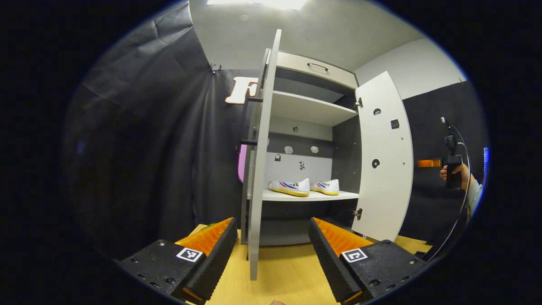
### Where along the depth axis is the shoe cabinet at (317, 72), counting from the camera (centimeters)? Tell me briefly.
The distance between the lens and the shoe cabinet at (317, 72) is 57.4 centimeters.

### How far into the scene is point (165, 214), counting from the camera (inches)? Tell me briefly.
The distance from the camera to point (165, 214) is 22.2 inches.

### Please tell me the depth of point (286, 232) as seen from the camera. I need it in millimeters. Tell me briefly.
The camera sees point (286, 232) at a depth of 531 millimeters.

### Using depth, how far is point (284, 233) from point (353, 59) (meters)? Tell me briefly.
The actual distance between point (284, 233) and point (353, 59) is close to 2.247 meters.

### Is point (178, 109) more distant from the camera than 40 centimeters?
Yes.

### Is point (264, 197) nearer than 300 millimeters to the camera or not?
No.

